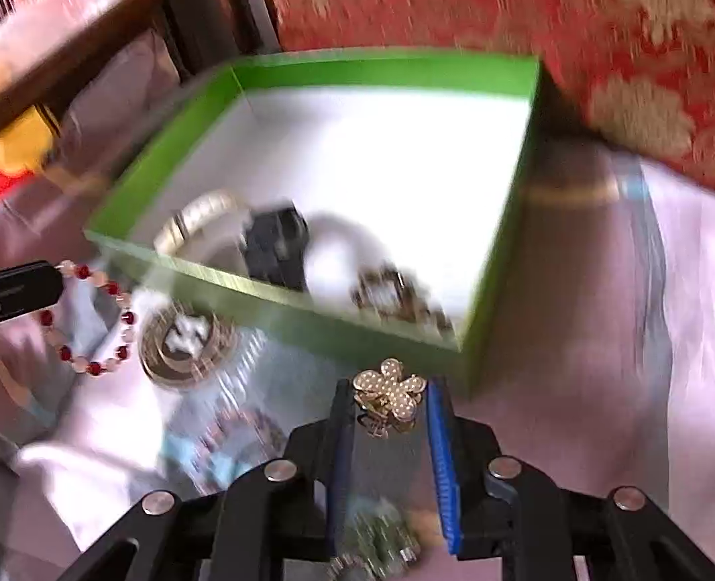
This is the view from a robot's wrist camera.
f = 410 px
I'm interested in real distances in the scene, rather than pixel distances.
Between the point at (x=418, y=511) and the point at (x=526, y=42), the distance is 27.1 centimeters.
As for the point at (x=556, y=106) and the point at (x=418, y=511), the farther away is the point at (x=556, y=106).
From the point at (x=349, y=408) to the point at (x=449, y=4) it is 23.9 centimeters.
